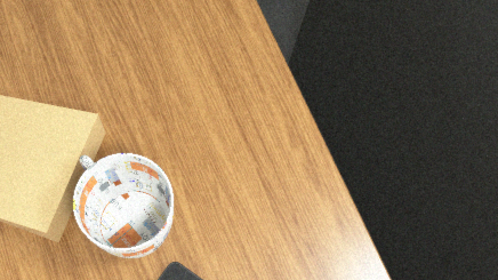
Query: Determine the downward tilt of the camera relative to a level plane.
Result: 69 deg
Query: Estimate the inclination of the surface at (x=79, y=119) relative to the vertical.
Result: 69 deg
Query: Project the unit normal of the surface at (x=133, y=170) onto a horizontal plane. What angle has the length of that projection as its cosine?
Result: 4 deg
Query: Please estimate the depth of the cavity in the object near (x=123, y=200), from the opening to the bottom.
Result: 0.108 m
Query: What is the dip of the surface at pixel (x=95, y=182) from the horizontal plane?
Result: 87 deg
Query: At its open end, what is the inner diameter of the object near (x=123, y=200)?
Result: 0.095 m
